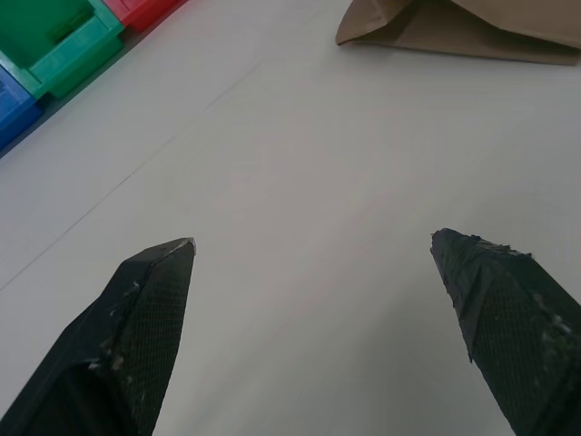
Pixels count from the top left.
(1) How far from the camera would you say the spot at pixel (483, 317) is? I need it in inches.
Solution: 3.1 inches
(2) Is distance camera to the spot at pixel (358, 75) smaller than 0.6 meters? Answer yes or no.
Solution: Yes
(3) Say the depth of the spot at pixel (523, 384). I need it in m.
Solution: 0.066 meters
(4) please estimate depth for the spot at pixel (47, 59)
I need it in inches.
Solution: 15.3 inches
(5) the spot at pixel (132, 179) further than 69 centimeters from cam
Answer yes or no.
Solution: No
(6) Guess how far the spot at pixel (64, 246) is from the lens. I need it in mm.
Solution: 295 millimeters
